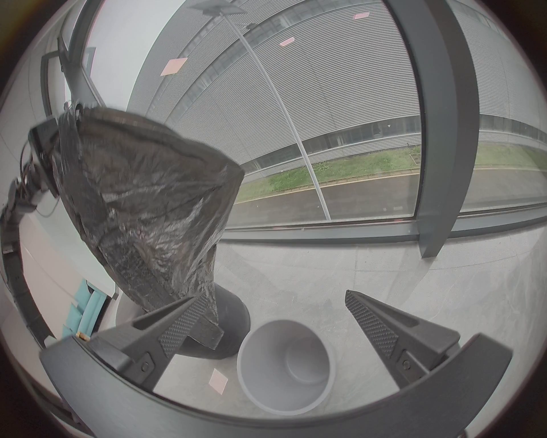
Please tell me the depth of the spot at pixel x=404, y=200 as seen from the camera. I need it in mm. 449
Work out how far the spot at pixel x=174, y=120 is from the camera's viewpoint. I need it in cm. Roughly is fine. 53
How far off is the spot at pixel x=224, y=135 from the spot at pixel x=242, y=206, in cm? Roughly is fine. 41
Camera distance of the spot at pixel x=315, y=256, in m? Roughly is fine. 0.66
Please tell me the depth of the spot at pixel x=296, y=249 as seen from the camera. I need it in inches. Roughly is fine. 29
